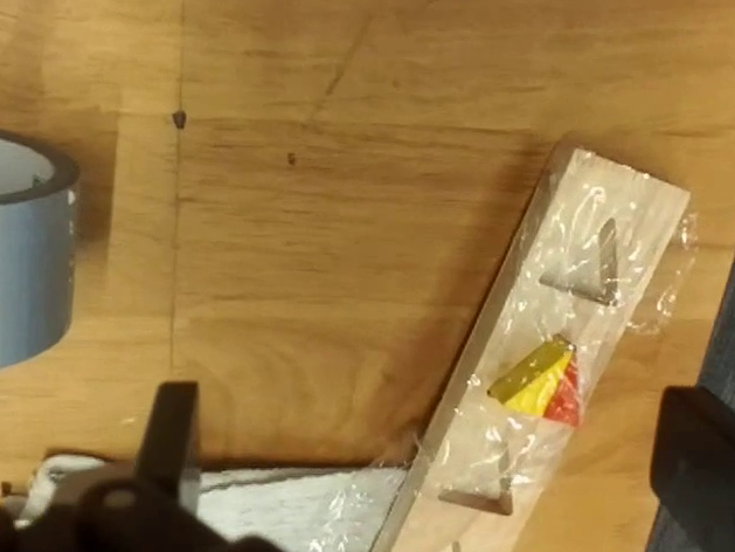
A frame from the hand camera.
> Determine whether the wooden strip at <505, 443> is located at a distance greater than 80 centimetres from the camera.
No
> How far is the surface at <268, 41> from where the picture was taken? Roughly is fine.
29 centimetres
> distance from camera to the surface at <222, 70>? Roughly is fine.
29 centimetres
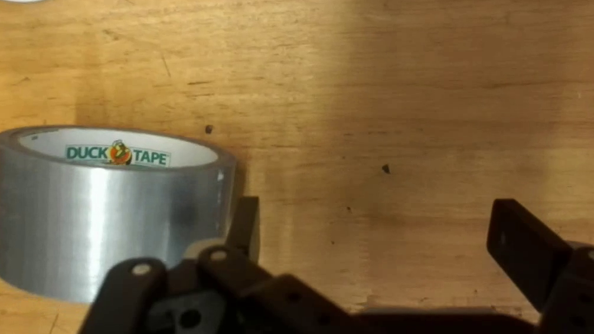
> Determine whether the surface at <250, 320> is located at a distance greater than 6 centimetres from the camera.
Yes
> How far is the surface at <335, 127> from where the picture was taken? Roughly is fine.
22 centimetres
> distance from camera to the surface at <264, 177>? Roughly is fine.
23 centimetres
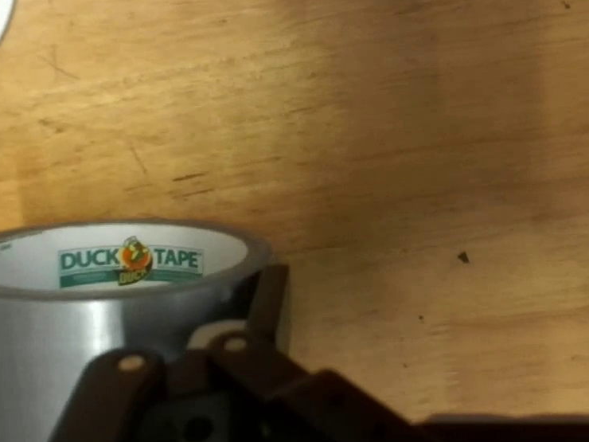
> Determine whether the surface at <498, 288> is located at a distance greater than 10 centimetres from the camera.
Yes
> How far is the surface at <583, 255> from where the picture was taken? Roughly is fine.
21 centimetres
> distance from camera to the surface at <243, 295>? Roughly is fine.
16 centimetres
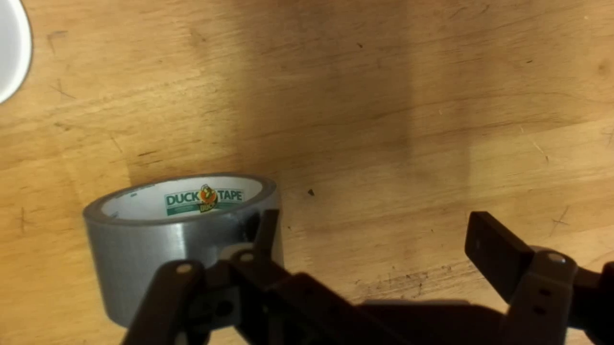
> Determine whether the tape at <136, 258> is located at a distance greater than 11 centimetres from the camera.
Yes
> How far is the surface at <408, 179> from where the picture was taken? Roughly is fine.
23 centimetres
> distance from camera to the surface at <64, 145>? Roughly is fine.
21 centimetres
